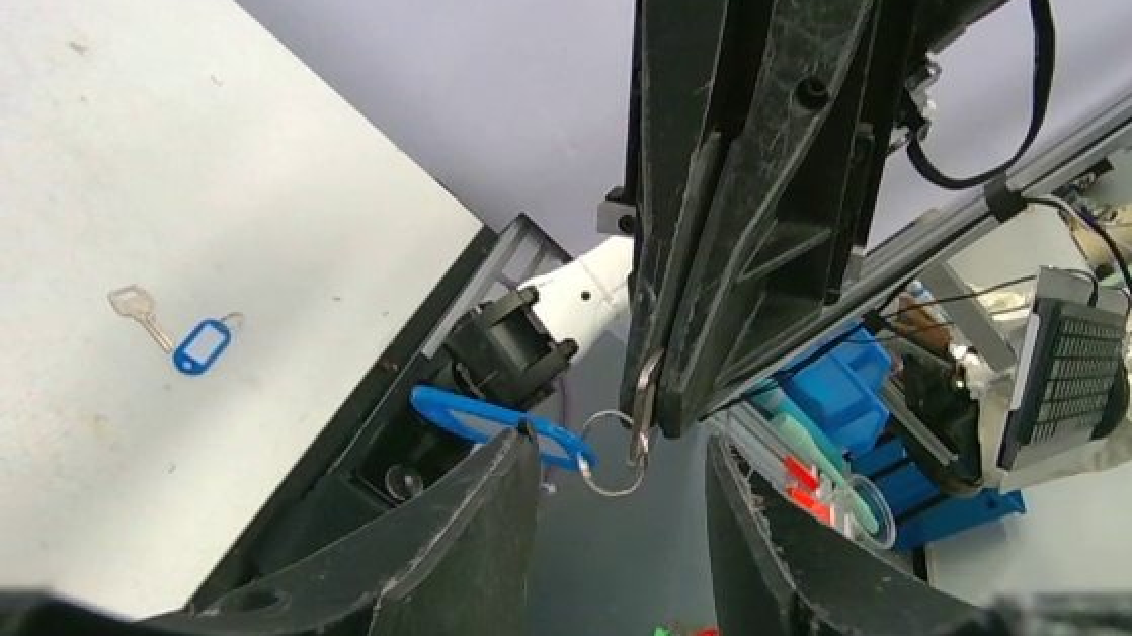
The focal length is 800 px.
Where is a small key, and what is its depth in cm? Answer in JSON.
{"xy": [138, 312], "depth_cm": 51.9}
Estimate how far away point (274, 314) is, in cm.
59.1
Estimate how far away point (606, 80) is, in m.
0.77
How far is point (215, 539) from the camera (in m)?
0.48
